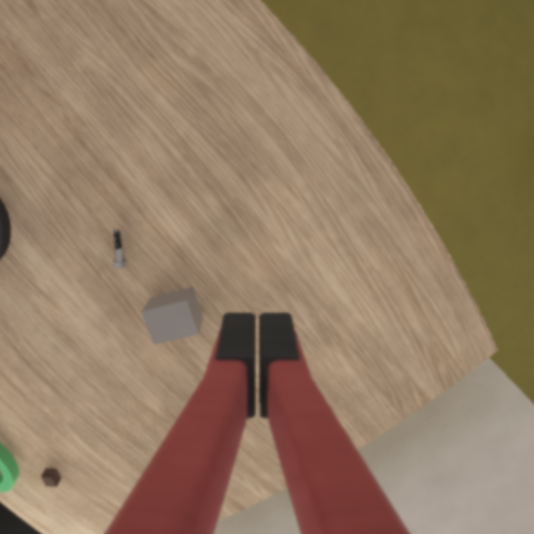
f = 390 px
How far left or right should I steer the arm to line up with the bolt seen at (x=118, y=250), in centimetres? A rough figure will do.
The left/right displacement of the bolt seen at (x=118, y=250) relative to the tool tip is 13 cm left.

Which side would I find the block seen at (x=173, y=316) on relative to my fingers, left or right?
Relative to the gripper, the block seen at (x=173, y=316) is on the left.

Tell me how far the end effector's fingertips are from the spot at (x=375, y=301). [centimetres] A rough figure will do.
Right now, the spot at (x=375, y=301) is 30 cm from the gripper tips.

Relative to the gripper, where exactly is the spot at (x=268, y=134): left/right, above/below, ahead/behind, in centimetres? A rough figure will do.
I can touch the spot at (x=268, y=134) with my fingertips by moving 1 cm right, 6 cm up and 26 cm forward.

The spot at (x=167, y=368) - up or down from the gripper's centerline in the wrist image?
In image space, the end effector points at the spot at (x=167, y=368) after moving down.

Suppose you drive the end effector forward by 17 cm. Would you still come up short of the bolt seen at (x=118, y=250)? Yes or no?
Yes

